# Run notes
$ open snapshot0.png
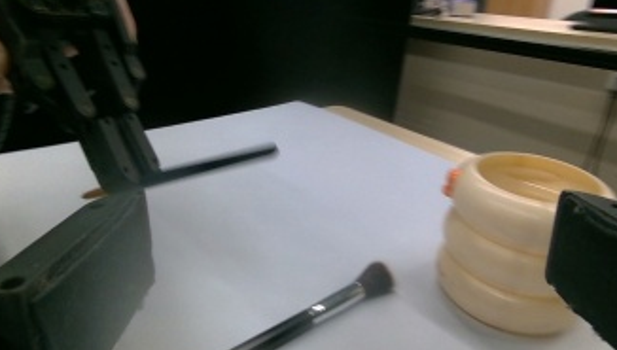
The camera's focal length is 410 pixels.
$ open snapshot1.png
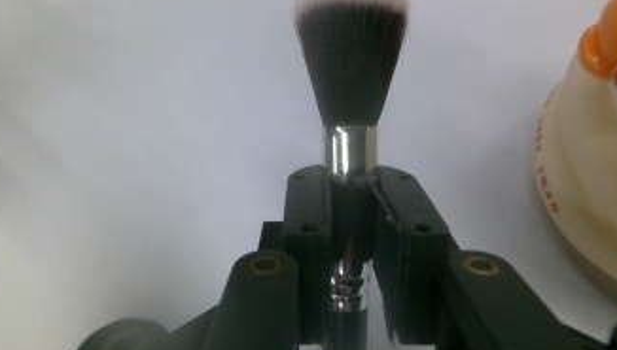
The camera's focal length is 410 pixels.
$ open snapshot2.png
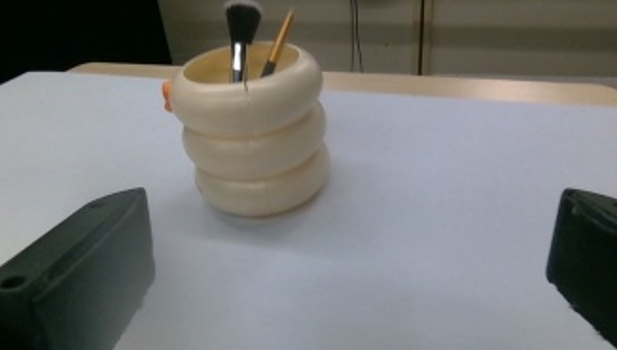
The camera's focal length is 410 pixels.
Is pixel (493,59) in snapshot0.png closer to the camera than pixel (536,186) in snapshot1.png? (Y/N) N
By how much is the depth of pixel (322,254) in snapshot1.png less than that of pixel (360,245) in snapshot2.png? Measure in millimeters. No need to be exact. 192 mm
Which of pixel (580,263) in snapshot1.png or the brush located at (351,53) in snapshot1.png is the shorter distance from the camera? the brush located at (351,53) in snapshot1.png
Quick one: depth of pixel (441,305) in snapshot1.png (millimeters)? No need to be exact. 69 mm
